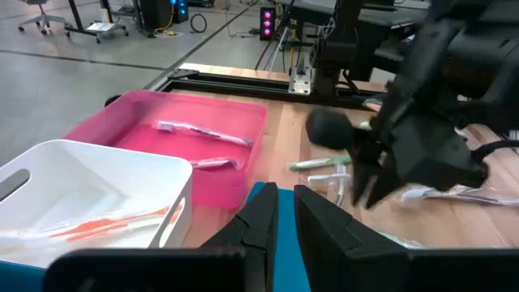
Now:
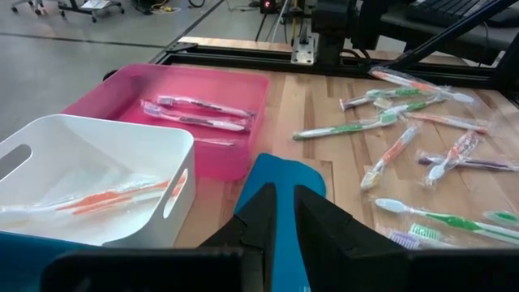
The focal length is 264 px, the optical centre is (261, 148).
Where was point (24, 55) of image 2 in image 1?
[27, 73]
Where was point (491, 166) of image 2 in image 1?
[481, 200]
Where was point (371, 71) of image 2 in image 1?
[365, 103]
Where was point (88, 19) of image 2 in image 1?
[93, 41]
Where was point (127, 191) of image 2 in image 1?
[124, 218]
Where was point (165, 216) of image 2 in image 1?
[161, 244]
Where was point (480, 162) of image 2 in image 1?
[470, 195]
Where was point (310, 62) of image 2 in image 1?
[307, 92]
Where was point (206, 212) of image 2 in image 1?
[201, 241]
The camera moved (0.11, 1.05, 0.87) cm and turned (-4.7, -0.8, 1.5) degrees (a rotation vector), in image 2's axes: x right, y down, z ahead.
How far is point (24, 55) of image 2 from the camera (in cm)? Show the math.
In image 1: (27, 73)
Lens distortion: small
Corrected for the turn = (27, 73) rotated by (4.7, 0.8, -1.5) degrees = (25, 56)
Disparity in x = 25 - 24 = 1 px, too small to triangulate
Estimated depth ~ 266.8 cm
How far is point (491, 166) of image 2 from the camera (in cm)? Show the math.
In image 1: (481, 200)
Lens distortion: small
Corrected for the turn = (481, 200) rotated by (4.7, 0.8, -1.5) degrees = (486, 173)
Disparity in y = 173 - 166 = 7 px, too small to triangulate
Estimated depth ~ 37.1 cm
